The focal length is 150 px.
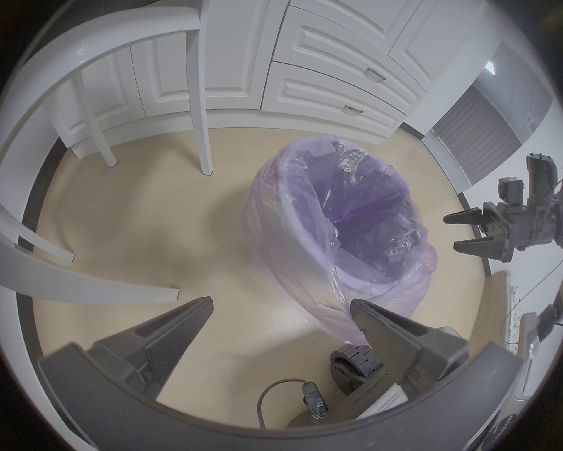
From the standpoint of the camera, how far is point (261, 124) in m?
0.54

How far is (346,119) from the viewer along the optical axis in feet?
1.91

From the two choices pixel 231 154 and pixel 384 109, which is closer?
pixel 231 154

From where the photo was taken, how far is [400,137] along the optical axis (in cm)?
113.7

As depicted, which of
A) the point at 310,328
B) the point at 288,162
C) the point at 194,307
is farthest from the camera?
the point at 310,328

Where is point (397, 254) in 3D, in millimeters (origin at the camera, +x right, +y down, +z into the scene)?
(150, 36, 166)

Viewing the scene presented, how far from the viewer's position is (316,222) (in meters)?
0.14

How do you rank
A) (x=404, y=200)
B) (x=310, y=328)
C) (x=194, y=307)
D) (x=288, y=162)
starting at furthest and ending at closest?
(x=310, y=328)
(x=404, y=200)
(x=288, y=162)
(x=194, y=307)

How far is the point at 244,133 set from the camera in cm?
51.6

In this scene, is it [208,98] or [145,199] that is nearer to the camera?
[145,199]

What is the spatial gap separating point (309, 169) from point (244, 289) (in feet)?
0.88

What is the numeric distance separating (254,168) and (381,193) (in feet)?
1.19

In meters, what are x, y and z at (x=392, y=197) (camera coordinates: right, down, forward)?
(0.191, -0.049, 0.223)

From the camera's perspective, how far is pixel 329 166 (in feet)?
0.74

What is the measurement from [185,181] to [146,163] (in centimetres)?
17.7

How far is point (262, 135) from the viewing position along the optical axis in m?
0.54

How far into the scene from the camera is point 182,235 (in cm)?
31.9

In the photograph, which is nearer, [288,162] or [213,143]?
[288,162]

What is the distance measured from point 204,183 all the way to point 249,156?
0.18 meters

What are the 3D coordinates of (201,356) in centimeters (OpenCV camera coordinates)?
(-16.3, 26.6, 22.6)

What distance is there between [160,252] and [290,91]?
62.5 cm

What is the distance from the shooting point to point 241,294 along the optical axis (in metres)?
0.30

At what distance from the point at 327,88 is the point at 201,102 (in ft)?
1.55
